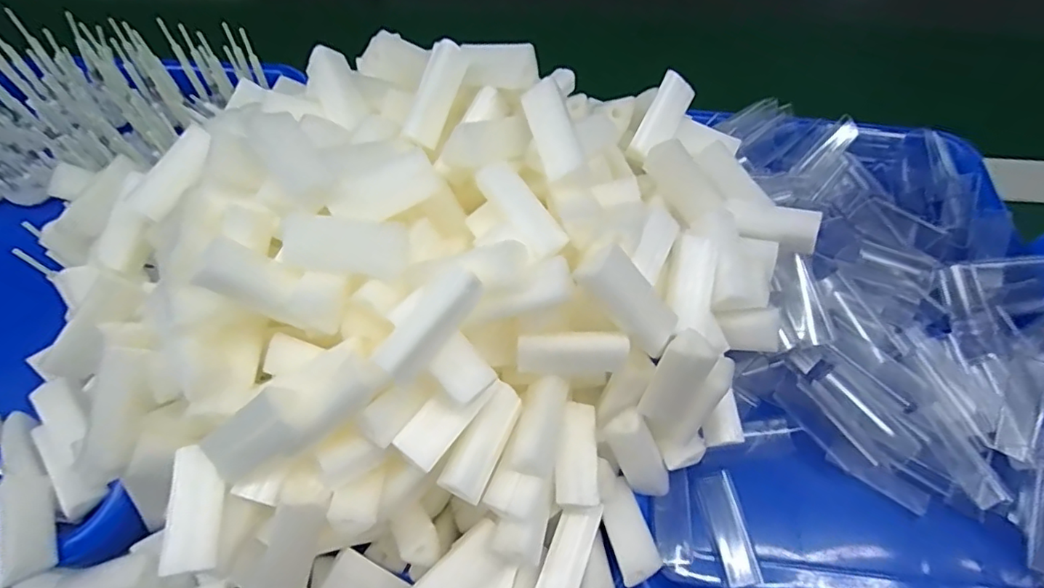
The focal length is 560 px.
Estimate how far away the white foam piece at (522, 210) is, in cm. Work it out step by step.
Endpoints: (484, 166), (557, 252)
Real span ≈ 4.6 cm
Span in pixels = √((557 - 484)² + (252 - 166)²) = 113 px
Distance from the camera = focal length × real span / span in pixels = 560 × 4.6 / 113 = 22.8 cm
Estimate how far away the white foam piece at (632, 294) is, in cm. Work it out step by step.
Endpoints: (589, 257), (667, 343)
Real span ≈ 4.7 cm
Span in pixels = √((667 - 589)² + (343 - 257)²) = 116 px
Distance from the camera = focal length × real span / span in pixels = 560 × 4.7 / 116 = 22.7 cm
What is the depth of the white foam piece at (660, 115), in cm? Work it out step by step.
Endpoints: (683, 78), (640, 161)
Real span ≈ 4.9 cm
Span in pixels = √((683 - 640)² + (161 - 78)²) = 93 px
Distance from the camera = focal length × real span / span in pixels = 560 × 4.9 / 93 = 29.5 cm
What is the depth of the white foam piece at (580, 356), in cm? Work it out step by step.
Endpoints: (516, 354), (629, 354)
Real span ≈ 4.6 cm
Span in pixels = 629 - 516 = 113 px
Distance from the camera = focal length × real span / span in pixels = 560 × 4.6 / 113 = 22.8 cm
